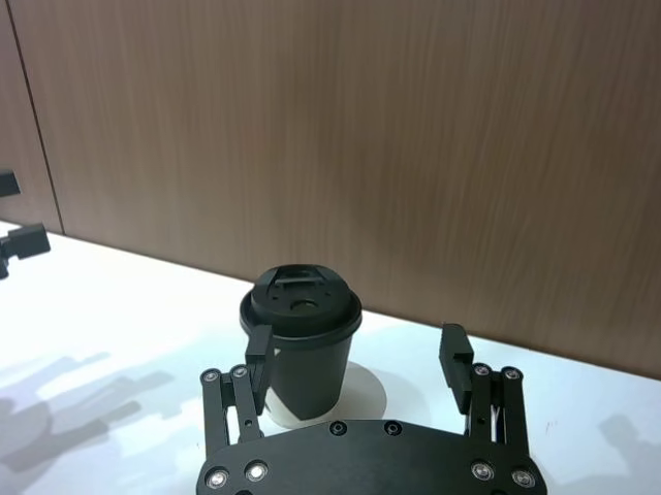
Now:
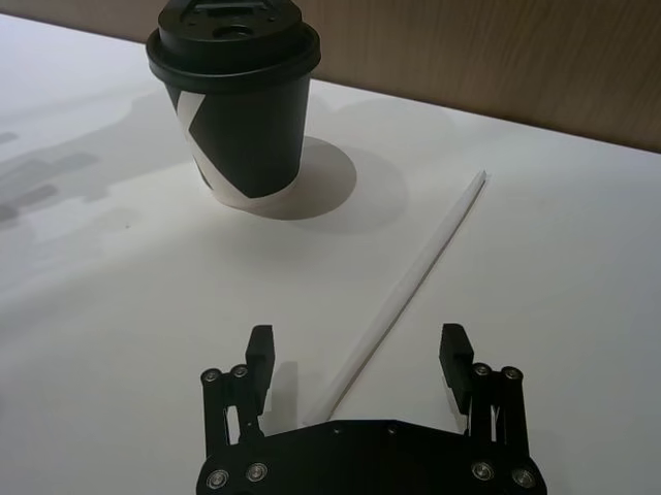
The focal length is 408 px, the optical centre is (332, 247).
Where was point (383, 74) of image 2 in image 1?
[402, 305]
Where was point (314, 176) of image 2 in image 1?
[351, 398]
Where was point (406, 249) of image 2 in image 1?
hidden
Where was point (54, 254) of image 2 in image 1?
[135, 469]
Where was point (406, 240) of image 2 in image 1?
hidden
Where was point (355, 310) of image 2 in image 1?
out of view
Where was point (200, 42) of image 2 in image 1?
[283, 316]
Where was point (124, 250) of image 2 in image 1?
[194, 466]
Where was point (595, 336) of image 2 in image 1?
out of view
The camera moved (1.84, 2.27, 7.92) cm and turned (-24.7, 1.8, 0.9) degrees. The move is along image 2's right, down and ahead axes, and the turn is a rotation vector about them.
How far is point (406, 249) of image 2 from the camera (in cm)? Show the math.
In image 1: hidden, so can't triangulate
Estimated depth ~ 25.3 cm
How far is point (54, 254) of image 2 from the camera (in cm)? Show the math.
In image 1: (135, 469)
Lens distortion: small
Corrected for the turn = (135, 469) rotated by (24.7, -1.8, -0.9) degrees = (146, 279)
Shift in x = 146 - 54 = 92 px
Pixels from centre = 146 - 332 = -186 px
Depth = (focal length * move right - pixels from centre * move ahead) / shift = (408 * 1.84 - (-186) * 7.92) / 92 = (750.72 - (-1473.12)) / 92 = 2223.84 / 92 = 24.2 cm
